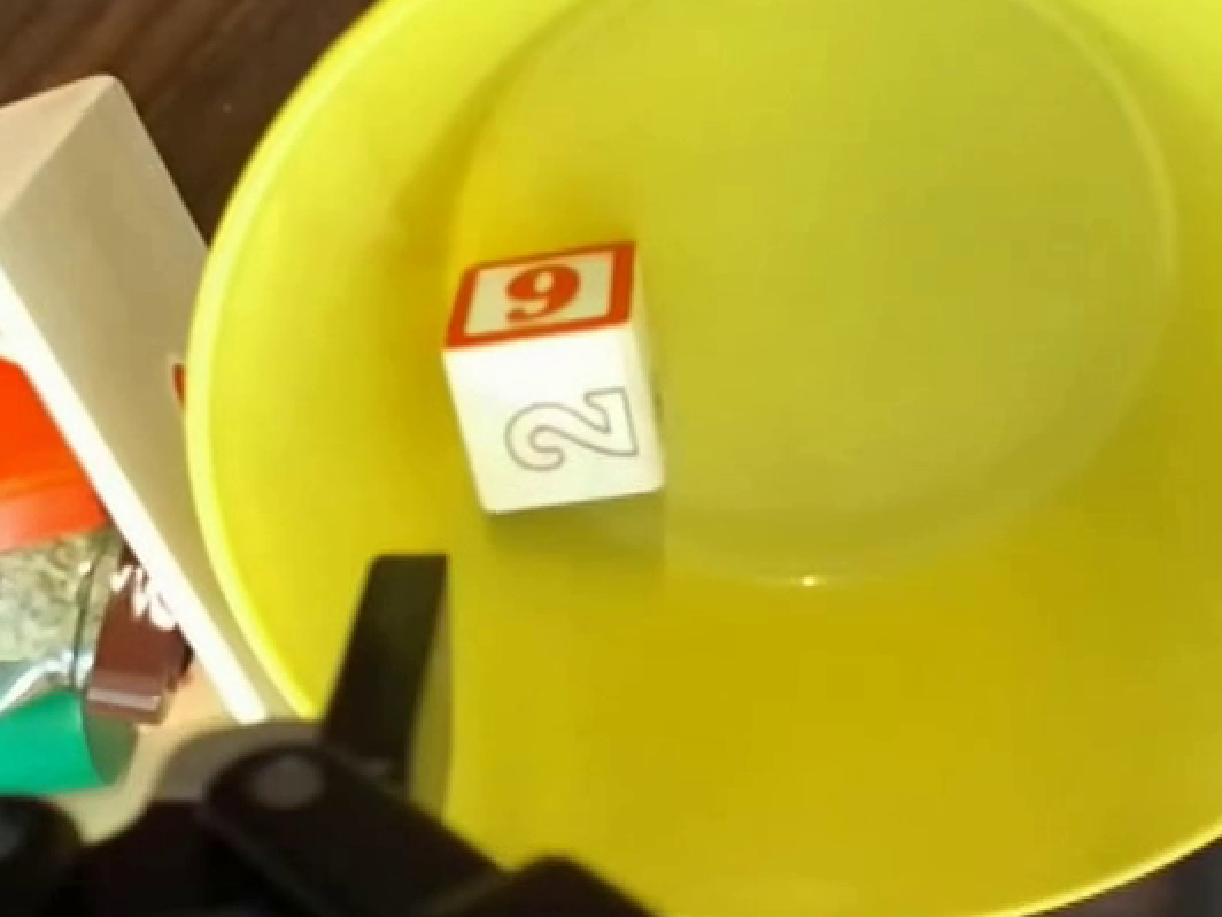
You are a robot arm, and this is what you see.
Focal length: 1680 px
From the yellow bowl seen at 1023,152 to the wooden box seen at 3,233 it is 6 in.
